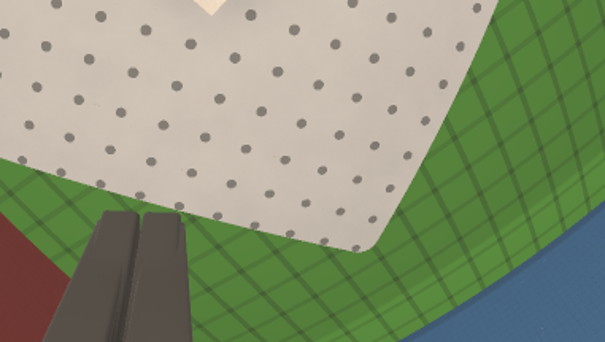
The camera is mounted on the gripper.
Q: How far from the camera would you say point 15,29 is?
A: Roughly 32 cm
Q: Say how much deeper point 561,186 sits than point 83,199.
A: Roughly 11 cm
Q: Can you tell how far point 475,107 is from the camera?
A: Roughly 44 cm
